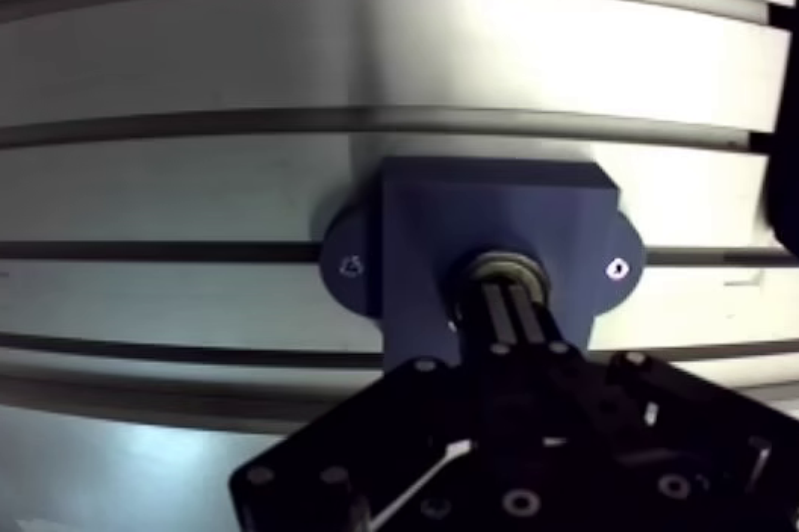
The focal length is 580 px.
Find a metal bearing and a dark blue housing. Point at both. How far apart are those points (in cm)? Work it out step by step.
Metal bearing: at (506, 269), depth ≈ 17.9 cm
Dark blue housing: at (427, 221), depth ≈ 17.9 cm
Difference in the image plane ≈ 2.9 cm
Depth difference = 17.9 - 17.9 = 0.0 cm
Total distance = √(difference in the image plane² + depth difference²) = √(2.9² + 0.0²) = 2.9 cm
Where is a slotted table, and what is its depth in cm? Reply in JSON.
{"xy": [139, 160], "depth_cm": 19.3}
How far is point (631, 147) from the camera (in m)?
0.191
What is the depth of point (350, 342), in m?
0.230
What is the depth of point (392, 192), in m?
0.175
